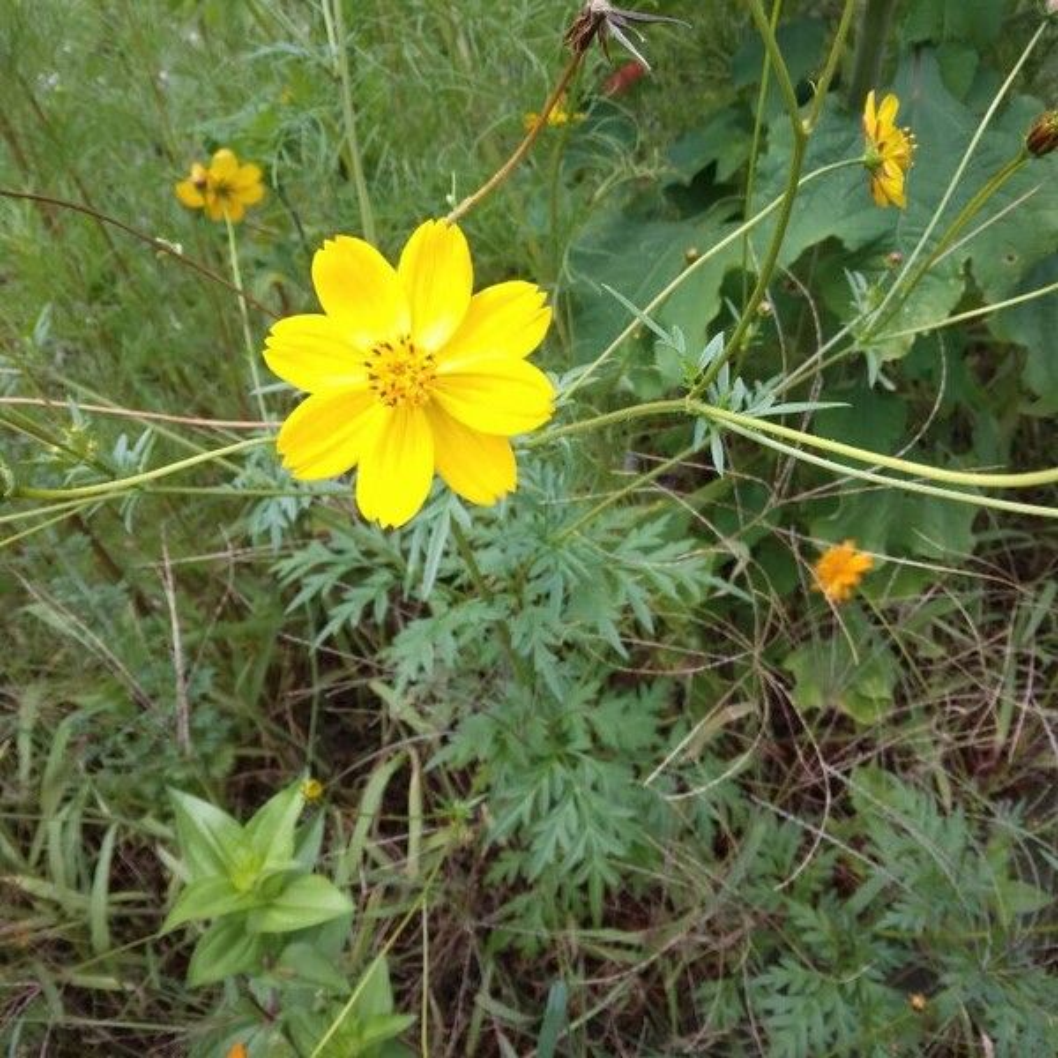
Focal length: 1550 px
- the small yellow flower at <409, 372> width, estimated: 6 centimeters
- the yellow petal at <436, 281> observed depth: 32 centimeters
- the yellow petal at <436, 281> len: 3 centimeters
